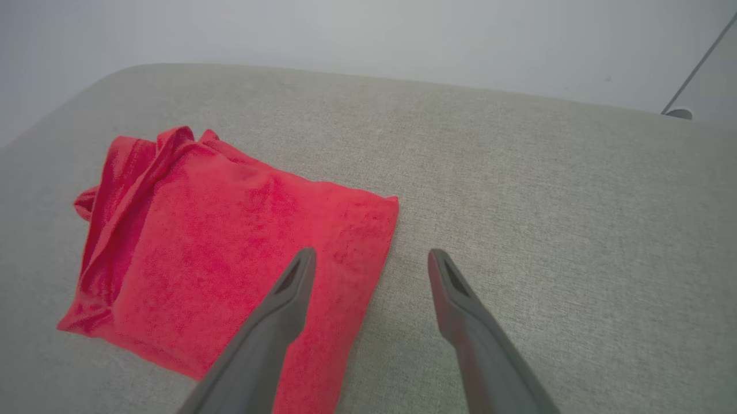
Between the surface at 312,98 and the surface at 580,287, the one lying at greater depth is the surface at 312,98.
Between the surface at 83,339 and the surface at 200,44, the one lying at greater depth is the surface at 200,44.
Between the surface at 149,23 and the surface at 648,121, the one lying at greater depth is the surface at 149,23.
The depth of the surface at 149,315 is 157 millimetres.
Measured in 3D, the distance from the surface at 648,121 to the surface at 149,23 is 985 millimetres.
